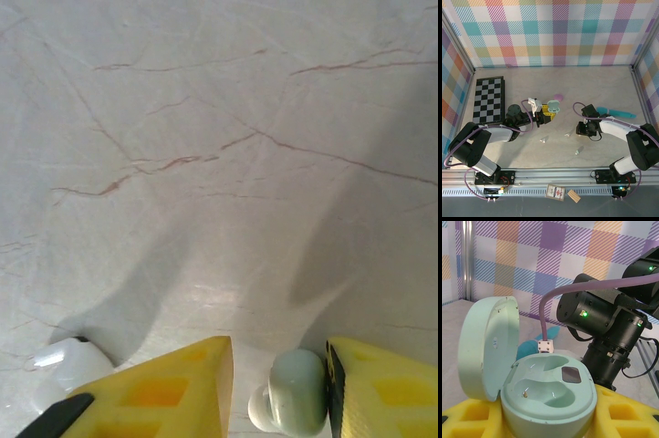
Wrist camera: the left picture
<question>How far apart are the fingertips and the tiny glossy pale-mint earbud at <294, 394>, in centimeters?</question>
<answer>1.0 cm</answer>
